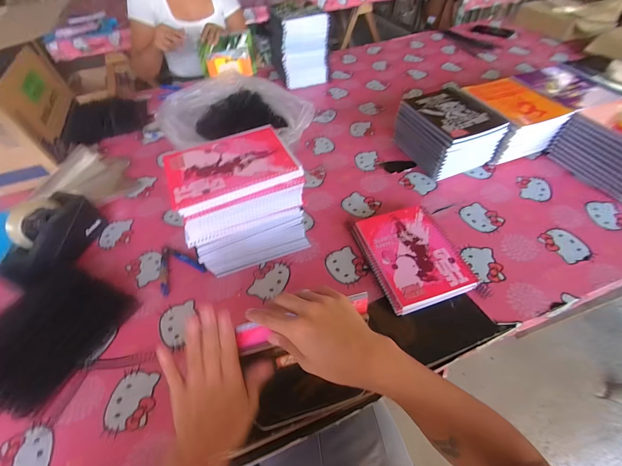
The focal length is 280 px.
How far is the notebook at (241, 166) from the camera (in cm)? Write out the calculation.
Edges: (168, 191), (291, 152)
Real size parallel to the image plane ≈ 21.4 cm
Apparent size = √((291 − 168)² + (191 − 152)²) = 129 px
Depth = focal length × real size / apparent size = 280 × 21.4 / 129 = 46.4 cm
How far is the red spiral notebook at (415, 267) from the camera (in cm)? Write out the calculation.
Edges: (390, 212), (439, 302)
Real size parallel to the image plane ≈ 19.7 cm
Apparent size = √((439 − 390)² + (302 − 212)²) = 102 px
Depth = focal length × real size / apparent size = 280 × 19.7 / 102 = 54.1 cm
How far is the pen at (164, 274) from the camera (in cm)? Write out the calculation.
Edges: (164, 248), (164, 296)
Real size parallel to the image plane ≈ 9.5 cm
Apparent size = 296 − 248 = 48 px
Depth = focal length × real size / apparent size = 280 × 9.5 / 48 = 55.4 cm
